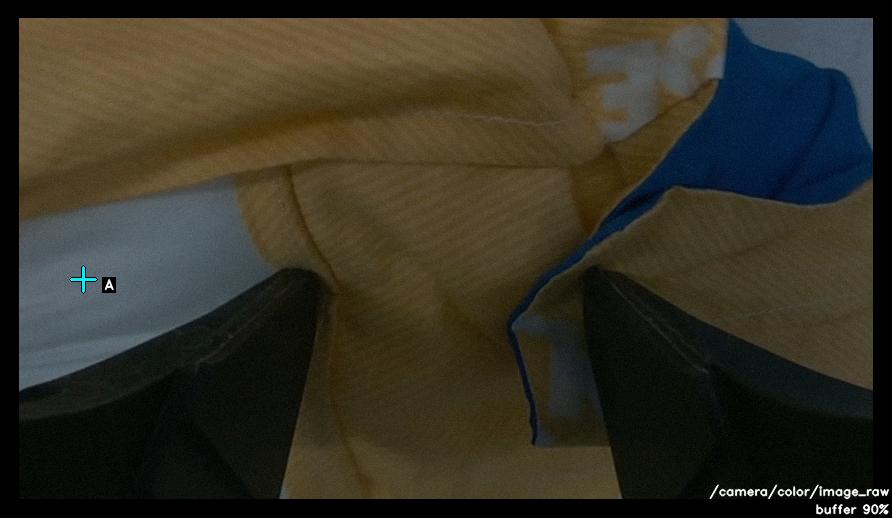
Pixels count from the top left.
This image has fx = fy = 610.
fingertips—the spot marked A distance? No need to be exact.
about 8 centimetres
